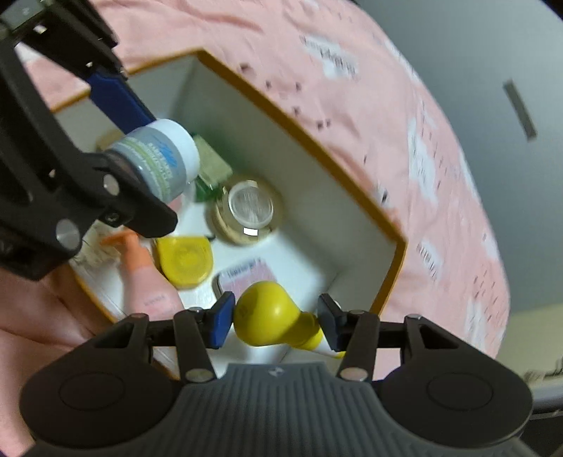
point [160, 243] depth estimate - 0.230 metres
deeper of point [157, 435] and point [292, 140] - point [292, 140]
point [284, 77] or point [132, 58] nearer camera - point [132, 58]
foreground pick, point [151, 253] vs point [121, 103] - point [121, 103]
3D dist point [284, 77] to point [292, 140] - 0.195 metres
